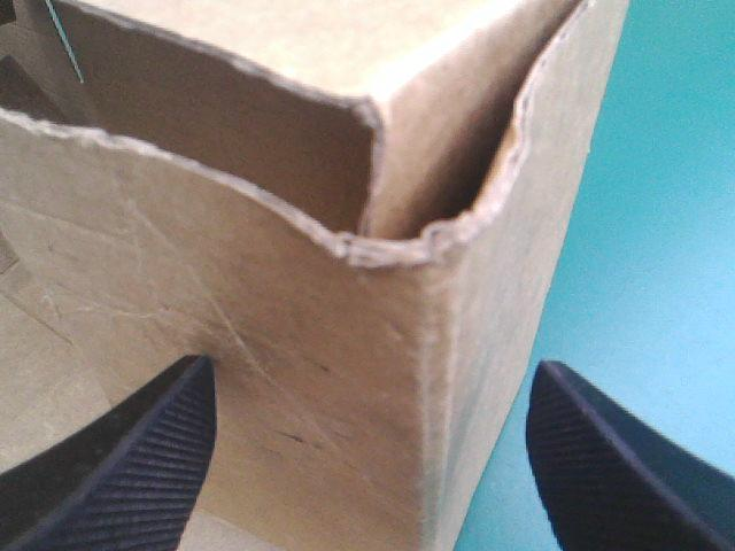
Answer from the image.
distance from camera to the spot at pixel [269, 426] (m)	0.13
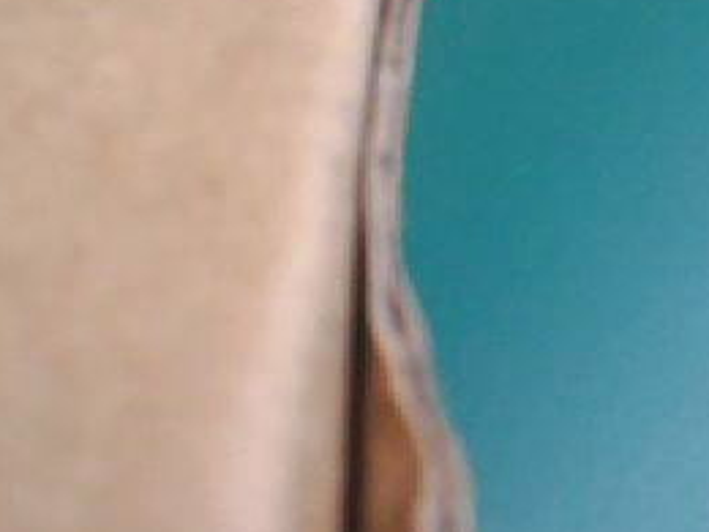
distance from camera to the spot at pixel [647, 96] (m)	0.33
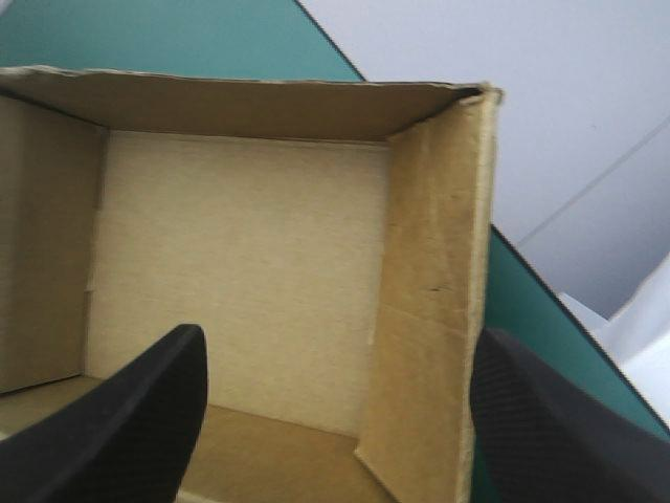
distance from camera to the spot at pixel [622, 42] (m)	0.74
